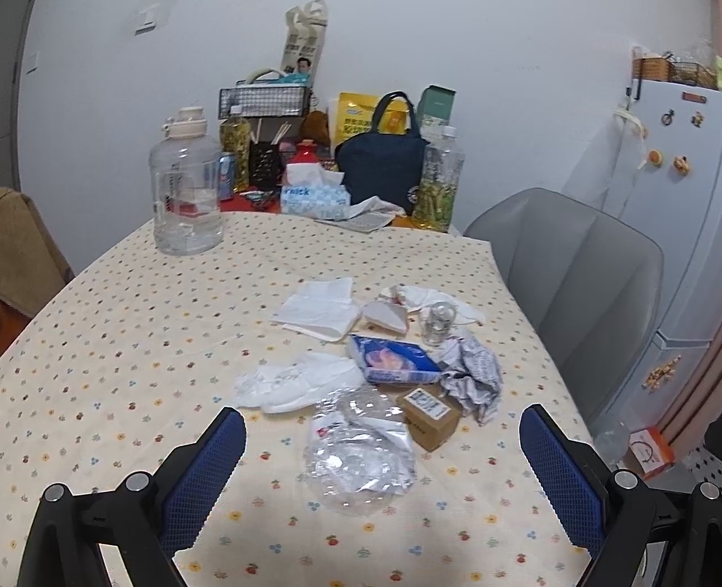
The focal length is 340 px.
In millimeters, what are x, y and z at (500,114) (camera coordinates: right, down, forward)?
(458, -610, 980)

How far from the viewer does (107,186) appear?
1033 mm

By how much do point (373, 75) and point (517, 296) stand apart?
79.1 centimetres

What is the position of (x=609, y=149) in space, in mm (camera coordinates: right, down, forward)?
(927, -569, 969)

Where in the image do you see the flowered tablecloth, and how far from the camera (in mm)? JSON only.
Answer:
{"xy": [103, 357], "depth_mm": 278}

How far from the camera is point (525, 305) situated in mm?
707

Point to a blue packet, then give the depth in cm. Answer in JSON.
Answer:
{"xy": [395, 359], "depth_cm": 28.6}

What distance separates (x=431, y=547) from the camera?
175 millimetres

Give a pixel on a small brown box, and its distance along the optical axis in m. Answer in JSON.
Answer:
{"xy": [432, 418], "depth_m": 0.243}

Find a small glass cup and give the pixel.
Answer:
(440,320)

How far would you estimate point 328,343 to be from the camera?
35.1 cm

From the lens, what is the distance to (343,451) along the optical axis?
218mm

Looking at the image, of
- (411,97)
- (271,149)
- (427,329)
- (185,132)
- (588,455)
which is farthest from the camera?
(411,97)

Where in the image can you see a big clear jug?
[185,189]

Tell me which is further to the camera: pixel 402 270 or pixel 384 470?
pixel 402 270

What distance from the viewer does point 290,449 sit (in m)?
0.235

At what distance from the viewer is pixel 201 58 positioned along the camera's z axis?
0.856 m

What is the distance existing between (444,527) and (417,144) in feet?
2.433

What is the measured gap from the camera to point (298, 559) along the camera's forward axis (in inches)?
6.31

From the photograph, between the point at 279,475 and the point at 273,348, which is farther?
the point at 273,348

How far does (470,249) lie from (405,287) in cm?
27.4

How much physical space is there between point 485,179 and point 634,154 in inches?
23.22
